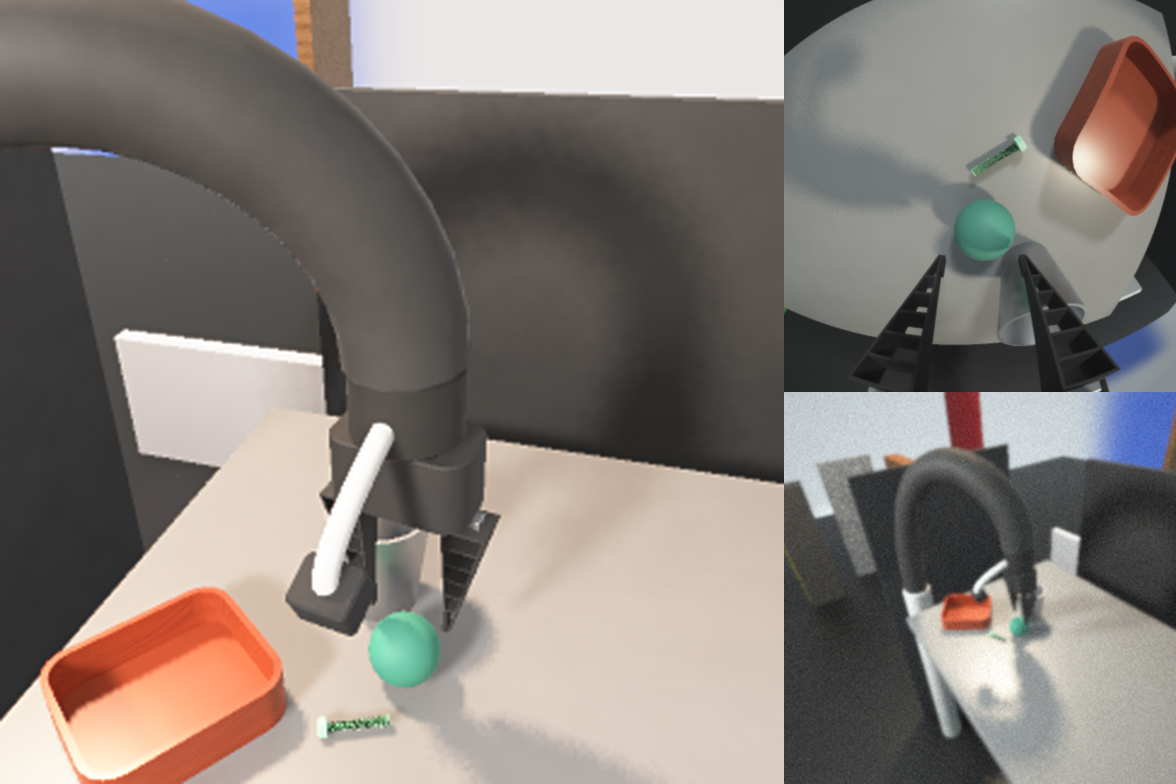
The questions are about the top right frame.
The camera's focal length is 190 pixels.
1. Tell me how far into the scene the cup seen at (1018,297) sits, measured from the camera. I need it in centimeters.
14.2 centimeters
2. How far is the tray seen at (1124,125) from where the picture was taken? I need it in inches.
5.9 inches
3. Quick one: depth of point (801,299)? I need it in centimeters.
30.1 centimeters
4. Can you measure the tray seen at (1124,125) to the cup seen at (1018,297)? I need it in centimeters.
19.3 centimeters
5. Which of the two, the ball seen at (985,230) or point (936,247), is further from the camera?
Point (936,247)
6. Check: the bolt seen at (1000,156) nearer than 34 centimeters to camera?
Yes
